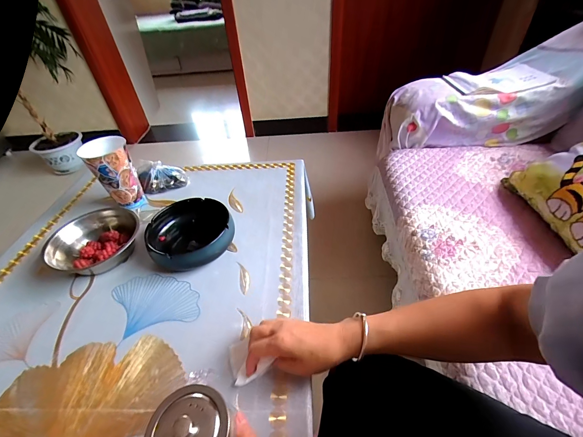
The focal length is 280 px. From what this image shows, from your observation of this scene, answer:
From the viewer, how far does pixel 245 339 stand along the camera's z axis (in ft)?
1.366

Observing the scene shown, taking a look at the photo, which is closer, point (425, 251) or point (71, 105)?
point (425, 251)

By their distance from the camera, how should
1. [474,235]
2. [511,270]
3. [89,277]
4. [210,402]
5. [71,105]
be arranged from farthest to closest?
[71,105] → [474,235] → [511,270] → [89,277] → [210,402]

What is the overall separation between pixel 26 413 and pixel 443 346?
53.6 centimetres

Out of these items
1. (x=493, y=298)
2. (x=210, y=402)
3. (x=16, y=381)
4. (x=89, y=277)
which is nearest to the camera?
(x=210, y=402)

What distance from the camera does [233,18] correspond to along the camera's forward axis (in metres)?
1.417

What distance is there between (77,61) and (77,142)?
1.440ft

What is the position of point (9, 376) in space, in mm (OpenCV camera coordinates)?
(-403, 226, 400)

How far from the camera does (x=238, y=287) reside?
0.488 m

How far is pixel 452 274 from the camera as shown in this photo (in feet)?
1.894

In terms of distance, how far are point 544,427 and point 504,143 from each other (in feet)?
2.766

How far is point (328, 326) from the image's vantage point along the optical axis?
1.201ft

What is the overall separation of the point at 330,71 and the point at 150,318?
4.581 feet

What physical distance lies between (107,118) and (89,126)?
113 millimetres

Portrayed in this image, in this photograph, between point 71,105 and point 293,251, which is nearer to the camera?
point 293,251

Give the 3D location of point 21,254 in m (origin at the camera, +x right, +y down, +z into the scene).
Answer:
(-0.560, 0.074, 0.581)

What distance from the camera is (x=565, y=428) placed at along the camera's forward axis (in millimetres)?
401

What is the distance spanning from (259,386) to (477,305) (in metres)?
0.290

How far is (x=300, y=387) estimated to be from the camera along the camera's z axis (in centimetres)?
36.7

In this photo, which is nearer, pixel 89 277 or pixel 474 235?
pixel 89 277

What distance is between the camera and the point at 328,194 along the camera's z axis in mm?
1819

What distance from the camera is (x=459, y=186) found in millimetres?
776

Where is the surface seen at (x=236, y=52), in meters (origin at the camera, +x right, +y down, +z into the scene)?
(-0.302, -0.917, 1.541)
